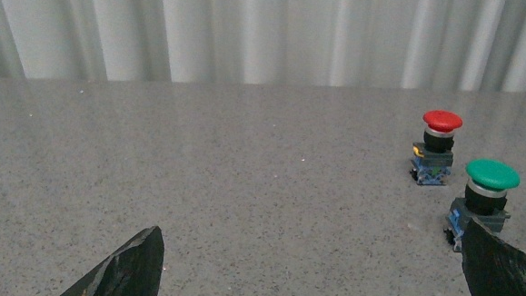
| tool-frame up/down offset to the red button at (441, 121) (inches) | down 3.1 |
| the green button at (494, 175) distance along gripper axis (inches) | 6.1 |
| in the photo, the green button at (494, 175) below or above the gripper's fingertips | above |
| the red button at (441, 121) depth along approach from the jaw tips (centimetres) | 25.4 |
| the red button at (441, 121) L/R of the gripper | right |
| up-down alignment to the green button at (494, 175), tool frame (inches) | down 3.1 |
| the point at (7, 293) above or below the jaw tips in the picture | below |
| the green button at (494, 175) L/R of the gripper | right |
